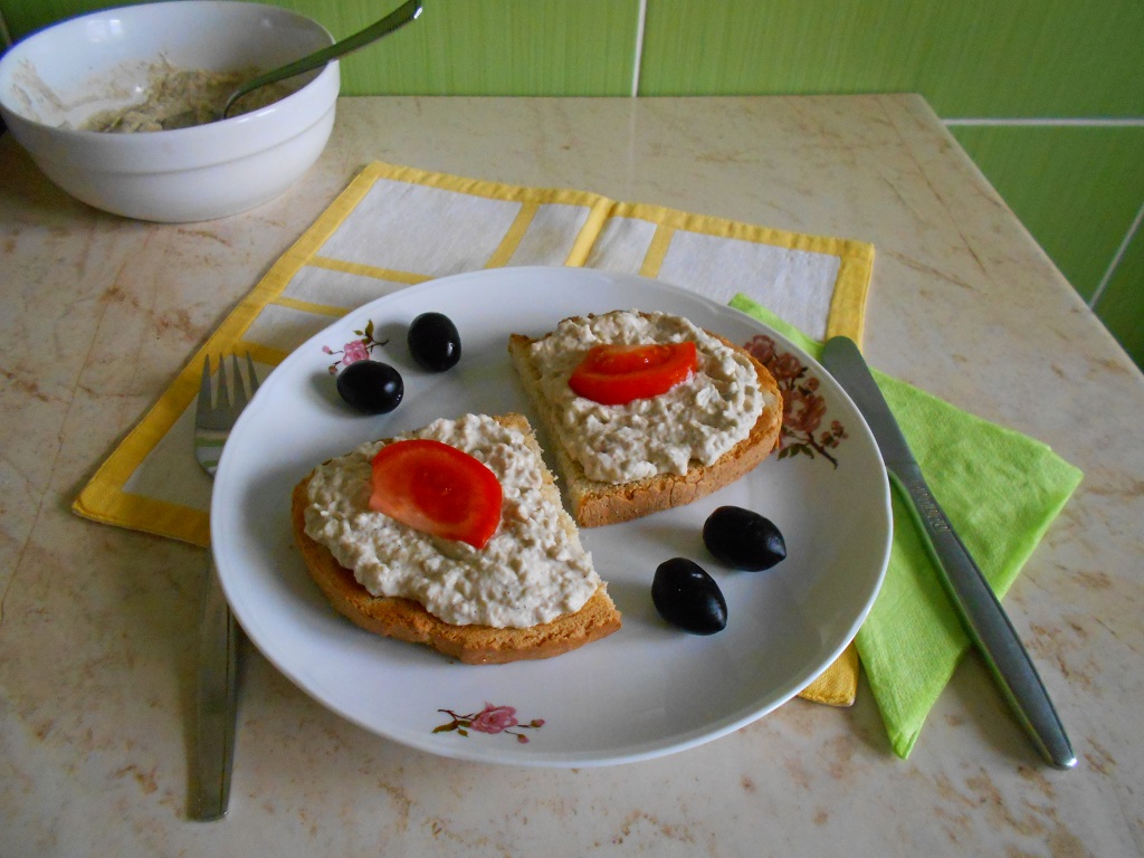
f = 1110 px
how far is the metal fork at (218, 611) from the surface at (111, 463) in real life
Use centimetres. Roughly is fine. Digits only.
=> 9
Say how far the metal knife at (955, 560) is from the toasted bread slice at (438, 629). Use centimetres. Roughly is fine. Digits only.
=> 18
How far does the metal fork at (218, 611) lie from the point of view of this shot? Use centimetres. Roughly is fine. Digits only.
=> 37
